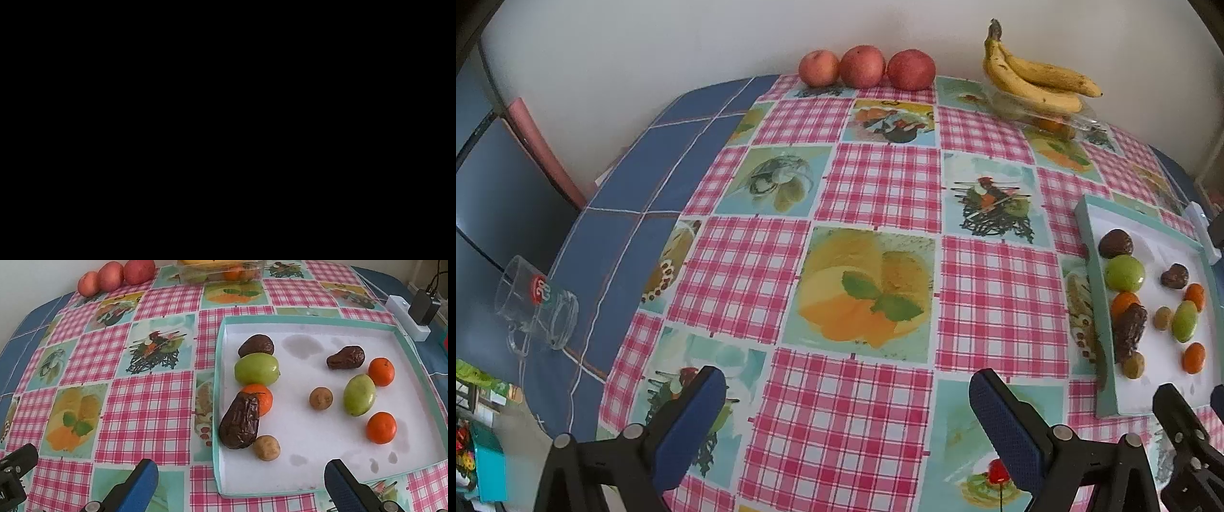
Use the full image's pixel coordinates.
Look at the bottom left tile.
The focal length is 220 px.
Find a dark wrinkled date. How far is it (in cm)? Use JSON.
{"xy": [239, 422], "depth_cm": 19.9}
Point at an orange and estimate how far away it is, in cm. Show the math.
Pixel: (260, 396)
Opposite edges: (250, 384), (269, 409)
Size in pixels = √((269 − 250)² + (409 − 384)²) = 31 px
Actual size ≈ 3.3 cm
Depth = focal length × actual size / size in pixels = 220 × 3.3 / 31 = 23.4 cm
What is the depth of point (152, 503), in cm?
19.3
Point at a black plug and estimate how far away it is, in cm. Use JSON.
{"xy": [416, 312], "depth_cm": 29.6}
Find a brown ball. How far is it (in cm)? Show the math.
Pixel: (266, 447)
Opposite edges: (253, 451), (279, 445)
Size in pixels = √((279 − 253)² + (451 − 445)²) = 27 px
Actual size ≈ 2.5 cm
Depth = focal length × actual size / size in pixels = 220 × 2.5 / 27 = 20.4 cm
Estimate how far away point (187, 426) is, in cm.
24.0
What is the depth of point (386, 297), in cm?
38.2
